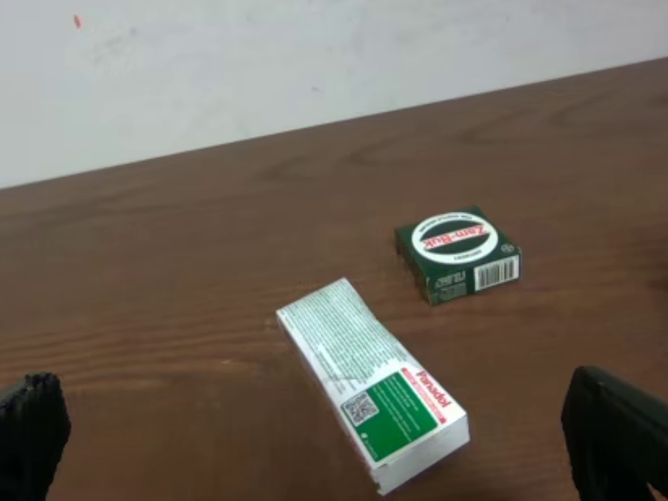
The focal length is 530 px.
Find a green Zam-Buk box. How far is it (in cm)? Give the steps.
Position in the image: (462, 256)
Edge pixels: (410, 268), (506, 238)
Span in pixels = √((506 - 410)² + (268 - 238)²) = 101 px
True span ≈ 6.5 cm
Depth = focal length × true span / span in pixels = 530 × 6.5 / 101 = 34.1 cm
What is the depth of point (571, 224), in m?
0.38
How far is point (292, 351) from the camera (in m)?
0.33
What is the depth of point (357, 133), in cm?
57.5
